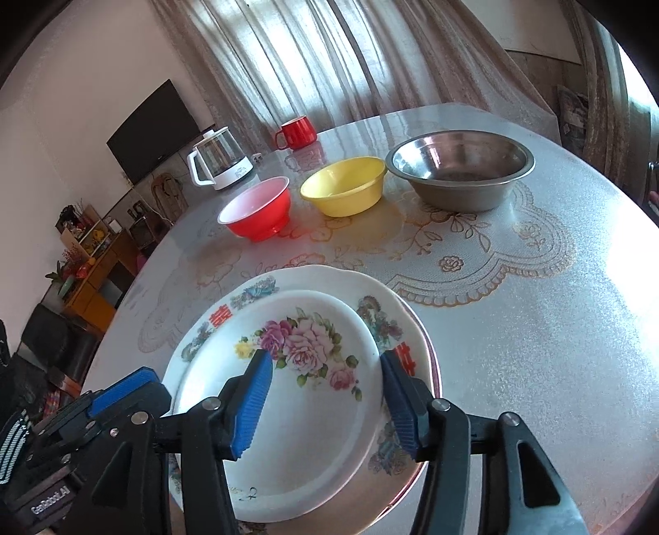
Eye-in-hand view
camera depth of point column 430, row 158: 268 mm
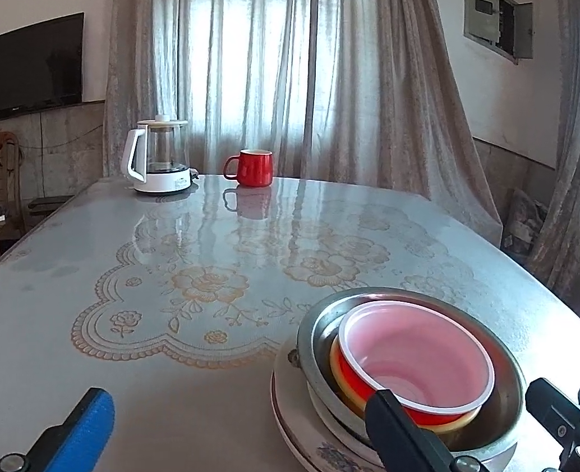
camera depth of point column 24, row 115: 1640 mm
